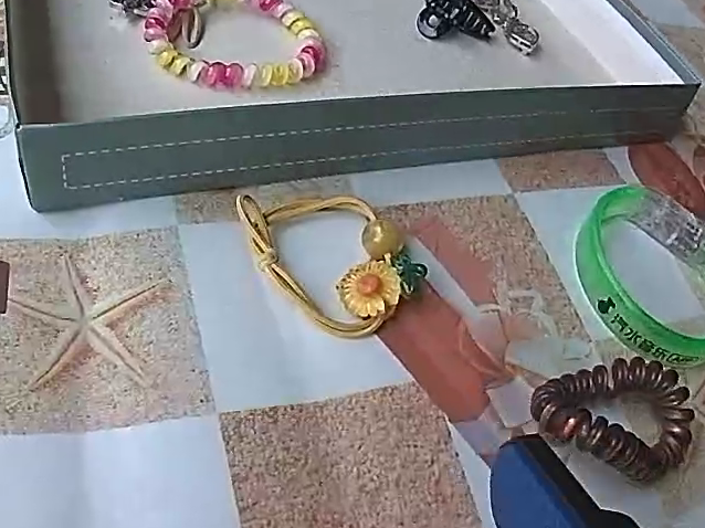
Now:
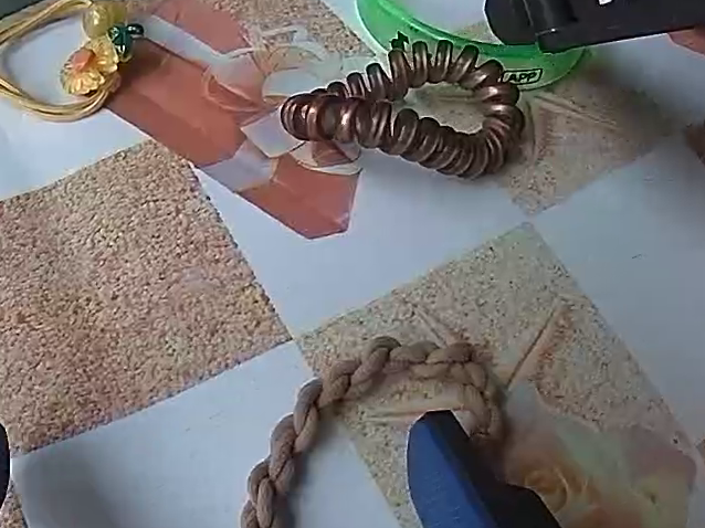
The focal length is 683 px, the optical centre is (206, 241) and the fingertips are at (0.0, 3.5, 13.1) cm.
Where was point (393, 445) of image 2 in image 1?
out of view
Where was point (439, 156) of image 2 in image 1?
[630, 467]
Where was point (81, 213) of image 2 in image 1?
[349, 440]
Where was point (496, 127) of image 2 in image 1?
[670, 444]
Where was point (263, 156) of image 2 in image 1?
[501, 424]
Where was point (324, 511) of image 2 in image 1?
out of view
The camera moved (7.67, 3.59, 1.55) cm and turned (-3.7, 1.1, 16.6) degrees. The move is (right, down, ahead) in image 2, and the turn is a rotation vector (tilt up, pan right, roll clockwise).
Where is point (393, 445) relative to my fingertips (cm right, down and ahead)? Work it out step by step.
In image 1: out of view, so can't triangulate
Depth: about 12.1 cm
Right of the camera: about 3.5 cm
Down from the camera: about 3.8 cm
Offset = (right, down, depth) - fingertips = (3.5, 3.8, 12.1) - (0.0, 3.5, 13.1) = (3.5, 0.3, -1.0) cm
Would the fingertips close on that exact spot? maybe
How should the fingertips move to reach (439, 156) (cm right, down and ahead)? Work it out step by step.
In image 1: (630, 467)
Lens distortion: too large to triangulate
Depth: about 14.4 cm
Right of the camera: about 5.1 cm
Down from the camera: about -1.9 cm
Offset = (right, down, depth) - fingertips = (5.1, -1.9, 14.4) - (0.0, 3.5, 13.1) = (5.1, -5.4, 1.3) cm
Would the fingertips close on that exact spot? no
